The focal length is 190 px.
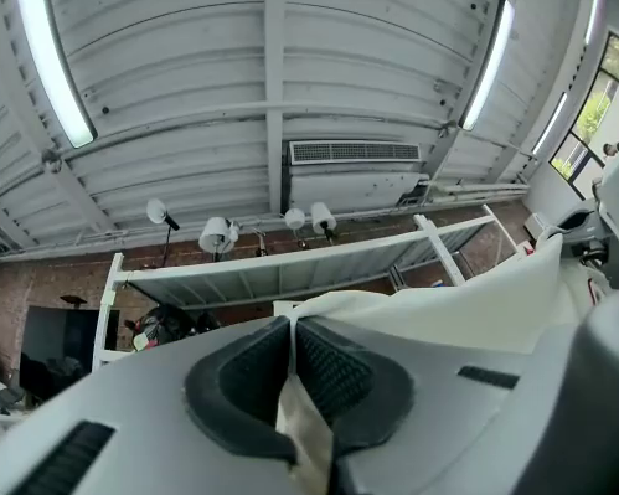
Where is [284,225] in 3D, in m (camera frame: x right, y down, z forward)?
(-0.238, -0.214, 1.779)

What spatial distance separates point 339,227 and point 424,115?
1.299 m

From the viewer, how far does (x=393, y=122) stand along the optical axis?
1467mm

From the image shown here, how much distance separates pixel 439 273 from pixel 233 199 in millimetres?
2240

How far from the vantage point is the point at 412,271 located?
1729 millimetres

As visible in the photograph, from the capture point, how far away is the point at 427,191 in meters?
1.874

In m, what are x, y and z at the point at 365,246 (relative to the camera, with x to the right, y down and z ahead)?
(0.307, -0.004, 1.023)

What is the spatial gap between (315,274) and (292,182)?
0.729 m

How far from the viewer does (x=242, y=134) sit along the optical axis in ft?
4.092

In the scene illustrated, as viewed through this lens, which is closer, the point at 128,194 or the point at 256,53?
the point at 256,53

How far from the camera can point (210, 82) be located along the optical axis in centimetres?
84.4

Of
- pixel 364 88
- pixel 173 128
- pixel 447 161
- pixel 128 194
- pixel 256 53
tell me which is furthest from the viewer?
pixel 447 161

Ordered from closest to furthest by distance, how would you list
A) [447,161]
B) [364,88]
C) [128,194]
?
1. [364,88]
2. [128,194]
3. [447,161]

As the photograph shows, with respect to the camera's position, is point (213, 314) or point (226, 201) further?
point (226, 201)

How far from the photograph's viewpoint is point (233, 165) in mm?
1454

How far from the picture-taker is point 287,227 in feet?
5.995

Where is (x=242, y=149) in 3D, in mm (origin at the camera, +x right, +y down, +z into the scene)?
(-546, -809, 1354)

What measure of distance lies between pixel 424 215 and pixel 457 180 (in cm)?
109.6

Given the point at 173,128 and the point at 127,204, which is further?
the point at 127,204

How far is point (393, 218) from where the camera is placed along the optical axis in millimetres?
2107

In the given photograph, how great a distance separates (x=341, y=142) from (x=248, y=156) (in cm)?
78.7

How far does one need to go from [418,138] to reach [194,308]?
265.8 centimetres

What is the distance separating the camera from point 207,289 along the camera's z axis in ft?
3.505
